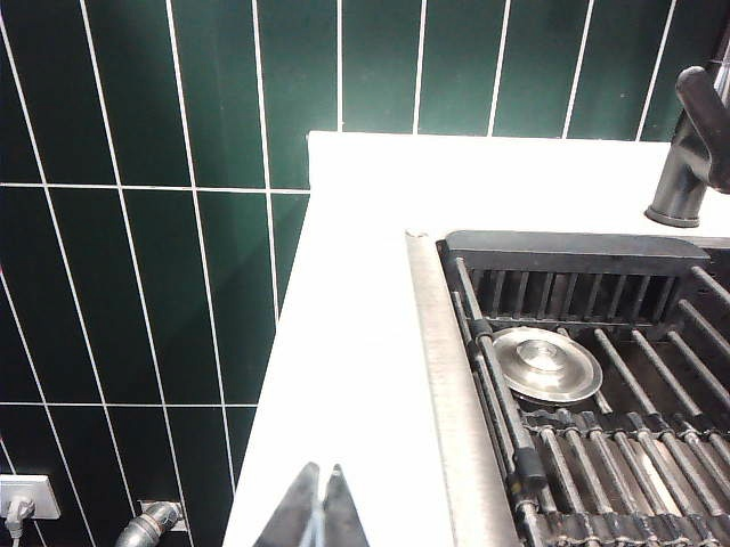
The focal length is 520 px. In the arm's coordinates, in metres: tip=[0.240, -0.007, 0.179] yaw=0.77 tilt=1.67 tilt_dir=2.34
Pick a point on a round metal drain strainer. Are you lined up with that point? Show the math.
Round metal drain strainer: at (549, 367)
Going straight down, the gripper lands: below the picture
Offset right in the picture ≈ 0.135 m
Offset up in the picture ≈ 0.249 m
Picture right, in the arm's axes = (cos(yaw), sin(yaw)) = (cos(0.77), sin(0.77)) = (0.718, 0.696)
Picture up, in the arm's axes = (-sin(yaw), cos(yaw)) = (-0.696, 0.718)
Move = offset right · picture right + offset up · picture up = 0.135 · (0.718, 0.696) + 0.249 · (-0.696, 0.718) = (-0.076, 0.273) m
Goal = tip + move = (0.240, -0.007) + (-0.076, 0.273) = (0.164, 0.266) m
Length of the move = √((-0.076)² + 0.273²) = 0.283 m
Lined up (within 0.02 m)? 0.283 ≥ 0.02, so no
